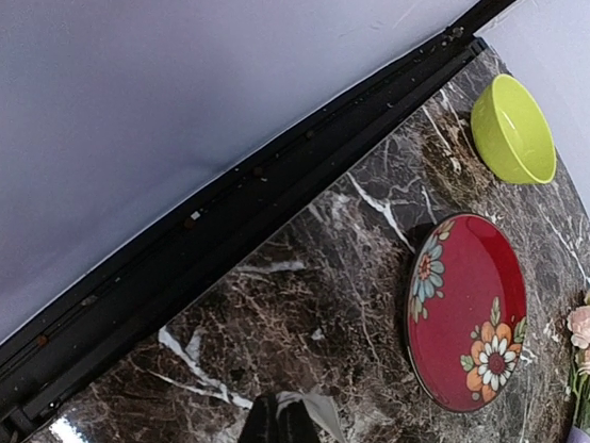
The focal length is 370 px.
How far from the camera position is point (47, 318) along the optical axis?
189 millimetres

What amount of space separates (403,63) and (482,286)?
25.2 cm

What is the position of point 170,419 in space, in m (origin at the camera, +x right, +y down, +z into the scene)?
(-0.066, 0.109, 0.172)

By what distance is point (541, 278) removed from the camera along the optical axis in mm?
341

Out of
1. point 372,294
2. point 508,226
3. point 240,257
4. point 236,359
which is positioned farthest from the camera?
point 508,226

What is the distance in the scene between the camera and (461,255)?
0.901 feet

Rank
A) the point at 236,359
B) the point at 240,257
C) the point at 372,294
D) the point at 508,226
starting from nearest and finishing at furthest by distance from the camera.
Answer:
the point at 236,359, the point at 240,257, the point at 372,294, the point at 508,226

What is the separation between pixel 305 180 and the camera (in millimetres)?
255

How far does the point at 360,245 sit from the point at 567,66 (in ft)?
1.380

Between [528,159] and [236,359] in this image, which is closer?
[236,359]

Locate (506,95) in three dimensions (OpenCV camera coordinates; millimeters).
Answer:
(221, -128, 320)

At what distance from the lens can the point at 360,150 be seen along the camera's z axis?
267 millimetres

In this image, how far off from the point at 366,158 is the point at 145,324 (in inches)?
7.45

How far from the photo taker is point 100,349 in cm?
18.2

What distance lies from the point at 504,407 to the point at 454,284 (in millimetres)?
150

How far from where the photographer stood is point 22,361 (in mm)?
174

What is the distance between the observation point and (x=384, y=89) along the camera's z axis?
13.67 inches

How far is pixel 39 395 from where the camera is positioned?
0.157m

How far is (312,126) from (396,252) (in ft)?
0.413

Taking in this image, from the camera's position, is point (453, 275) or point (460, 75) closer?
point (453, 275)

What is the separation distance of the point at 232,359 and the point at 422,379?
0.126m

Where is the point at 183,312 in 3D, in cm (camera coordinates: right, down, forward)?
(-6.0, 5.0, 18.9)

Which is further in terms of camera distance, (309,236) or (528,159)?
(528,159)
